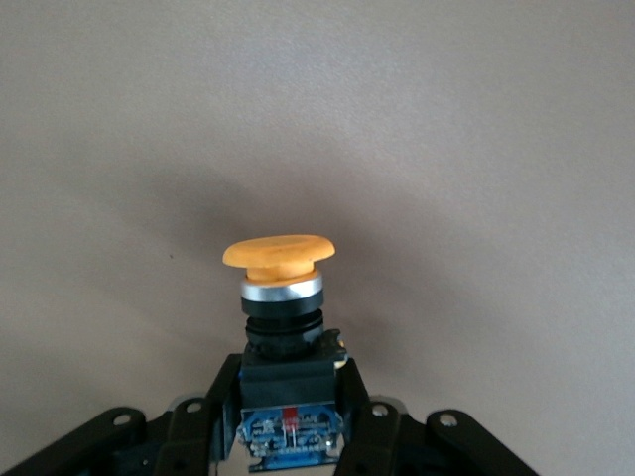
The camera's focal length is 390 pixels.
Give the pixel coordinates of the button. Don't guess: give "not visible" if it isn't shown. [279, 261]
